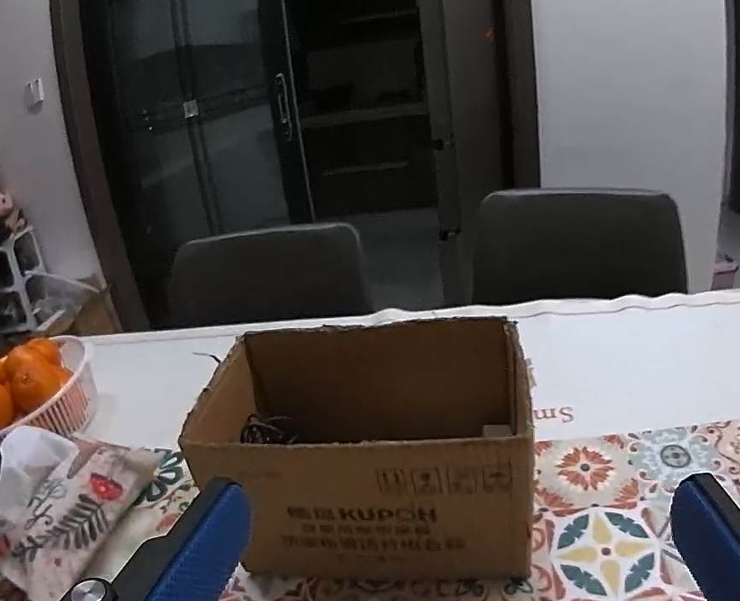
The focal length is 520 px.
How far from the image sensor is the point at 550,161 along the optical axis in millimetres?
1411

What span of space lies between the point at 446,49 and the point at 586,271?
40.59 inches

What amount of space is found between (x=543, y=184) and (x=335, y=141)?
2.214 meters

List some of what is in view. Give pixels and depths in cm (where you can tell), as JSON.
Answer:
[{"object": "cable", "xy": [269, 428]}, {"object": "patterned runner", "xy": [622, 597], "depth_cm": 30.6}]

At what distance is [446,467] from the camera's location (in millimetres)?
295

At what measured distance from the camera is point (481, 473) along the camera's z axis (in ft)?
0.960

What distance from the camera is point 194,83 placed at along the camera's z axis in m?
1.586

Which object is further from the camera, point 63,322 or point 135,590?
point 63,322

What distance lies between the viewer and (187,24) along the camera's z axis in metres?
1.498

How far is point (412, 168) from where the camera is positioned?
3368 mm

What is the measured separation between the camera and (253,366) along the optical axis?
46.0 cm

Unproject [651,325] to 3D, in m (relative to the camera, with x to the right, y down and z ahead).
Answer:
(0.374, 0.030, 0.630)

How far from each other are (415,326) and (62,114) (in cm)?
177.8

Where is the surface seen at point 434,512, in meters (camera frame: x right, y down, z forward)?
(0.038, 0.135, 0.315)

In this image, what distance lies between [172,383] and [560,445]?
0.519 meters

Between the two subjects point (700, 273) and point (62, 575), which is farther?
point (700, 273)

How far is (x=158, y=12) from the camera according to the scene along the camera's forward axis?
1486mm
